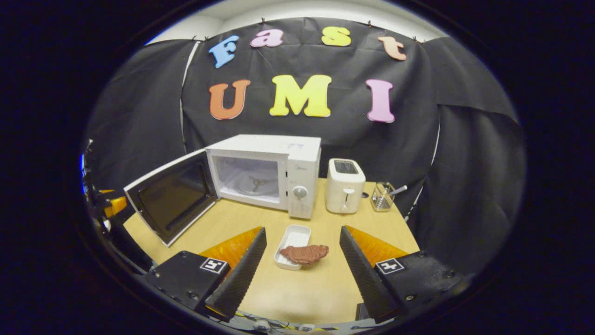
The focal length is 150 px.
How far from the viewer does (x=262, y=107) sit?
0.784 m

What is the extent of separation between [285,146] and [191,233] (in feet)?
1.578

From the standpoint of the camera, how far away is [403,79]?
22.50 inches

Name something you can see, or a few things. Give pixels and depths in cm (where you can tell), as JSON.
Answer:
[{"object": "small white tray", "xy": [293, 239], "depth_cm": 38.6}, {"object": "wooden table", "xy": [297, 288]}, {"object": "wire holder", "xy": [382, 197]}]

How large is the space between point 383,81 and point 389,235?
0.905 meters

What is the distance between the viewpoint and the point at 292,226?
41.8 centimetres

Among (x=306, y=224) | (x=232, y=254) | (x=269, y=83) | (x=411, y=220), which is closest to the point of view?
(x=232, y=254)

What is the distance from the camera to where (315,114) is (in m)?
0.800

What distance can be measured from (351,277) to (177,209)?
57.1 centimetres

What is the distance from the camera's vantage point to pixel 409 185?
0.845 m

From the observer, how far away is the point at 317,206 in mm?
570

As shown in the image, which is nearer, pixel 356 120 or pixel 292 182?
pixel 292 182

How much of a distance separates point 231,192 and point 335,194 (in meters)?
0.410

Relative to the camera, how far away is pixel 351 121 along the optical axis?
0.765 metres

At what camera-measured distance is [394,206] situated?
1.792 ft

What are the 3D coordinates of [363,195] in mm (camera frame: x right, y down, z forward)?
(301, 132, 646)

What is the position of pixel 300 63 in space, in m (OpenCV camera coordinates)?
(0.011, -0.746, 0.687)

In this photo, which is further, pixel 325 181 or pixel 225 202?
pixel 325 181
